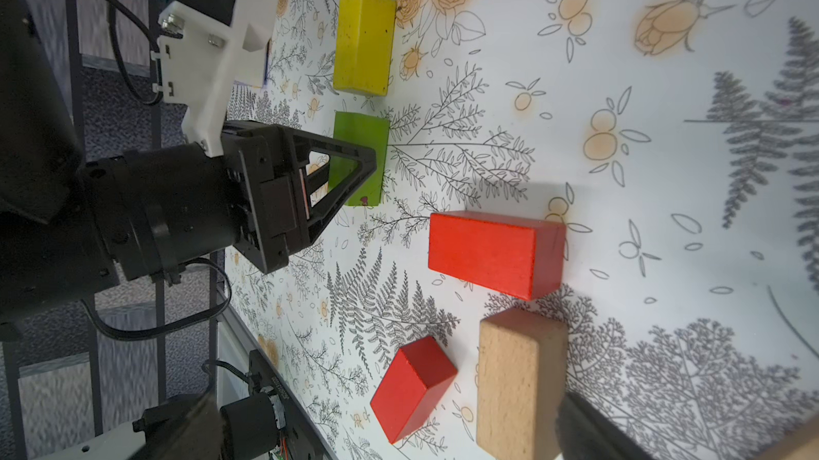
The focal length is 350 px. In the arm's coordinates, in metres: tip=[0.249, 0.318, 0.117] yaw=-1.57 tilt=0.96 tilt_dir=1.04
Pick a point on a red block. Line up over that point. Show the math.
Red block: pixel (500, 252)
Spot straight below the gripper: (536, 339)
Offset right in the picture ≈ -0.015 m
Offset up in the picture ≈ 0.033 m
Picture right, in the arm's axes = (cos(yaw), sin(yaw)) = (cos(-1.57), sin(-1.57)) = (0.001, -1.000)
Picture up, in the arm's axes = (-sin(yaw), cos(yaw)) = (1.000, 0.001)
Move = offset right · picture right + offset up · picture up = -0.015 · (0.001, -1.000) + 0.033 · (1.000, 0.001) = (0.033, 0.015) m
New position = tip + move = (0.249, 0.318) + (0.033, 0.015) = (0.282, 0.333) m
Distance to move = √(0.033² + 0.015²) = 0.036 m
Lined up before moving (within 0.02 m)? 0.036 ≥ 0.02, so no
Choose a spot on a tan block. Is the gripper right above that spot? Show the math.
Tan block: pixel (524, 339)
Spot straight below the gripper: (536, 339)
Offset right in the picture ≈ -0.004 m
Offset up in the picture ≈ 0.000 m
Picture right, in the arm's axes = (cos(yaw), sin(yaw)) = (cos(-1.57), sin(-1.57)) = (0.001, -1.000)
Picture up, in the arm's axes = (-sin(yaw), cos(yaw)) = (1.000, 0.001)
Move = offset right · picture right + offset up · picture up = -0.004 · (0.001, -1.000) + 0.000 · (1.000, 0.001) = (0.000, 0.004) m
New position = tip + move = (0.249, 0.318) + (0.000, 0.004) = (0.249, 0.322) m
Distance to move = √(0.000² + 0.004²) = 0.004 m
Lined up (within 0.02 m)? 0.004 < 0.02, so yes
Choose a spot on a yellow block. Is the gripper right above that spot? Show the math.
Yellow block: pixel (366, 10)
Spot straight below the gripper: (536, 339)
Offset right in the picture ≈ -0.118 m
Offset up in the picture ≈ 0.173 m
Picture right, in the arm's axes = (cos(yaw), sin(yaw)) = (cos(-1.57), sin(-1.57)) = (0.001, -1.000)
Picture up, in the arm's axes = (-sin(yaw), cos(yaw)) = (1.000, 0.001)
Move = offset right · picture right + offset up · picture up = -0.118 · (0.001, -1.000) + 0.173 · (1.000, 0.001) = (0.173, 0.118) m
New position = tip + move = (0.249, 0.318) + (0.173, 0.118) = (0.422, 0.436) m
Distance to move = √(0.173² + 0.118²) = 0.209 m
Lined up (within 0.02 m)? 0.209 ≥ 0.02, so no
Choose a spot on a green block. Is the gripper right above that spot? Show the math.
Green block: pixel (363, 130)
Spot straight below the gripper: (536, 339)
Offset right in the picture ≈ -0.126 m
Offset up in the picture ≈ 0.101 m
Picture right, in the arm's axes = (cos(yaw), sin(yaw)) = (cos(-1.57), sin(-1.57)) = (0.001, -1.000)
Picture up, in the arm's axes = (-sin(yaw), cos(yaw)) = (1.000, 0.001)
Move = offset right · picture right + offset up · picture up = -0.126 · (0.001, -1.000) + 0.101 · (1.000, 0.001) = (0.101, 0.126) m
New position = tip + move = (0.249, 0.318) + (0.101, 0.126) = (0.350, 0.444) m
Distance to move = √(0.101² + 0.126²) = 0.161 m
Lined up (within 0.02 m)? 0.161 ≥ 0.02, so no
